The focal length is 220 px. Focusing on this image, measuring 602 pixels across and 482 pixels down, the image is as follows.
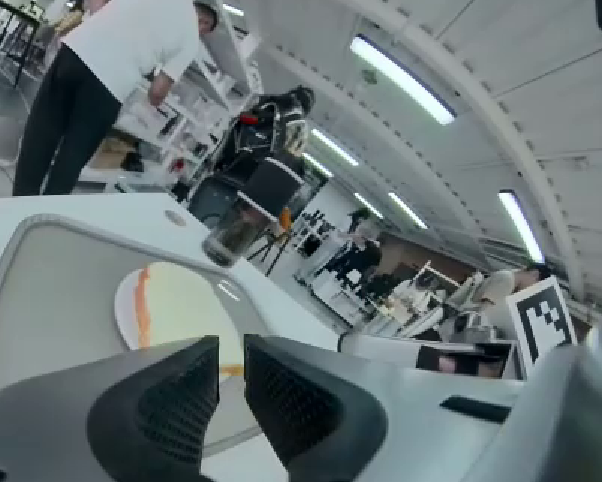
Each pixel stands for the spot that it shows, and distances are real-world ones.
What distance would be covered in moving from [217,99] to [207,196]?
6.506 feet

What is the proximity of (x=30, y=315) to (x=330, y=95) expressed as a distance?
4098 mm

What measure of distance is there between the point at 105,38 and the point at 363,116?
368.5 cm

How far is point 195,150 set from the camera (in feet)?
9.257

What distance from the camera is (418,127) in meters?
3.048

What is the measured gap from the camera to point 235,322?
1.031ft

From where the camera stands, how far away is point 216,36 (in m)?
1.633

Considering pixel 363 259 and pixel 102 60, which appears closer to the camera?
pixel 102 60

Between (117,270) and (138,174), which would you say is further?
(138,174)

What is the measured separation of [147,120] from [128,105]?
33.2cm

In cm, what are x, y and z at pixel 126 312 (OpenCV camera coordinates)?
(-16.3, 7.5, 17.4)

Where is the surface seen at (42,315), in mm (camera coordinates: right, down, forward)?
(-189, 65, 98)

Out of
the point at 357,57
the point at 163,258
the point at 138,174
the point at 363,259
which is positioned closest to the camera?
the point at 163,258

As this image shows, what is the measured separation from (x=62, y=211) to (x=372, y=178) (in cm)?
508.2

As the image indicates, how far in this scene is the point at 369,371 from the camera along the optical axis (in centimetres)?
7.6

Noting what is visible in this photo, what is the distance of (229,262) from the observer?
0.431 m

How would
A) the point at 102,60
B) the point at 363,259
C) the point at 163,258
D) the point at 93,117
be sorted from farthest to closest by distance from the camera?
the point at 363,259
the point at 93,117
the point at 102,60
the point at 163,258

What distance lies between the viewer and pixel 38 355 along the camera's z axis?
0.260 feet

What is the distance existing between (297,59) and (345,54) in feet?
3.537

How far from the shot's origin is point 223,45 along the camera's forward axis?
5.804 feet

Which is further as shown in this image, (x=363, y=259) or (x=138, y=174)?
(x=363, y=259)

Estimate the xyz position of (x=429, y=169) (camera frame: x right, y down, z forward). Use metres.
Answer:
(2.215, -1.139, 3.752)

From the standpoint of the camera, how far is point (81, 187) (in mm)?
1199
